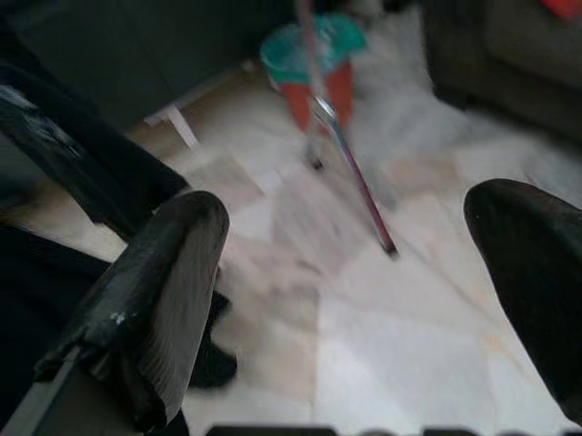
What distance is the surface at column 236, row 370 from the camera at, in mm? Looks like 780 mm.
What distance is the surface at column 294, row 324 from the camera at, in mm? Looks like 814 mm.
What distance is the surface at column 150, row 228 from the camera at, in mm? Looks like 75 mm.
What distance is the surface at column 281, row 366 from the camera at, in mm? Looks like 774 mm.
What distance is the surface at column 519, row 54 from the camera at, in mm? Looks like 826 mm.
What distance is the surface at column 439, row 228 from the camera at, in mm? Looks like 849 mm.
